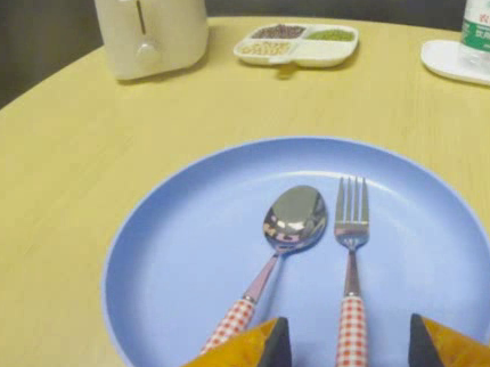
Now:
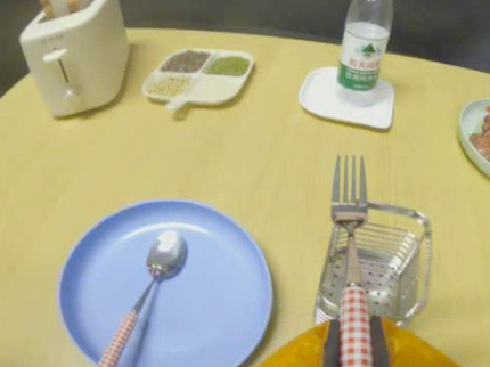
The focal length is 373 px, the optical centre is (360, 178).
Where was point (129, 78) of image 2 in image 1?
[212, 48]
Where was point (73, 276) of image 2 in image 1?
[136, 241]
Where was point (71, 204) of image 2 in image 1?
[137, 164]
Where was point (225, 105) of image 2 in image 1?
[337, 66]
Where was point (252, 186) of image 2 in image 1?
[399, 138]
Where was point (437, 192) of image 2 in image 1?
out of view
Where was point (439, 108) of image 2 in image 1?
out of view
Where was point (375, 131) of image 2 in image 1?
out of view
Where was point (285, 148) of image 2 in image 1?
[426, 104]
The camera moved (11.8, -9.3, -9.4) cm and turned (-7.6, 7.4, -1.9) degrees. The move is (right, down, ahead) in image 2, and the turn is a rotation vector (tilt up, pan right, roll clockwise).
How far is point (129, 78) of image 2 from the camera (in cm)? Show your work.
Match in image 1: (212, 48)
Lens distortion: too large to triangulate
Depth ≈ 52.5 cm
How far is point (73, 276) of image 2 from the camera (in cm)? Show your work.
Match in image 1: (136, 241)
Lens distortion: too large to triangulate
Depth ≈ 26.8 cm
